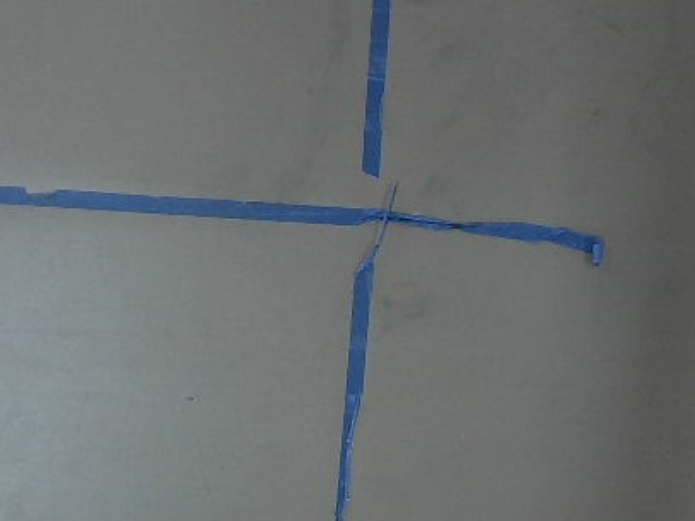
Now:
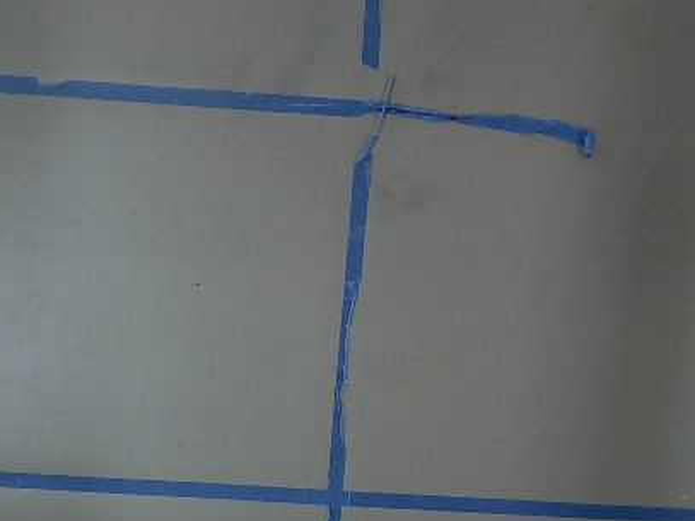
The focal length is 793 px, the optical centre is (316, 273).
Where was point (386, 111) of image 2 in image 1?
[388, 220]
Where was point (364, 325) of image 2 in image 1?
[366, 440]
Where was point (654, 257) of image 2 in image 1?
[667, 367]
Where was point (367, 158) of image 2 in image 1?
[369, 267]
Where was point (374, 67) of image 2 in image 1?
[375, 175]
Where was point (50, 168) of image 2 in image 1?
[38, 280]
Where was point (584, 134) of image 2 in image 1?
[593, 241]
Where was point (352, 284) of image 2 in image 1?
[353, 398]
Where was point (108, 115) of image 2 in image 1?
[99, 225]
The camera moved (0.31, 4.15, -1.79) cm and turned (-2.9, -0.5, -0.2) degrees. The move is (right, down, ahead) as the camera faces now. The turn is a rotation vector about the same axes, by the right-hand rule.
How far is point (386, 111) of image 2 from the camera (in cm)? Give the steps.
In image 1: (388, 220)
Lens distortion: small
Without the rotation = (388, 220) rotated by (2.9, 0.5, 0.2) degrees = (396, 180)
Disparity in y = 180 - 111 = 69 px
Pixels from centre = 180 - 273 = -93 px
Depth = (focal length * move down - pixels from centre * move ahead) / disparity = (793 * 4.15 - (-93) * (-1.79)) / 69 = (3290.95 - 166.47) / 69 = 3124.48 / 69 = 45.3 cm
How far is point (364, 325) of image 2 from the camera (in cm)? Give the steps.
In image 1: (366, 440)
Lens distortion: small
Without the rotation = (366, 440) rotated by (2.9, 0.5, 0.2) degrees = (372, 399)
Disparity in y = 399 - 325 = 74 px
Pixels from centre = 399 - 273 = 126 px
Depth = (focal length * move down - pixels from centre * move ahead) / disparity = (793 * 4.15 - 126 * (-1.79)) / 74 = (3290.95 - (-225.54)) / 74 = 3516.49 / 74 = 47.5 cm
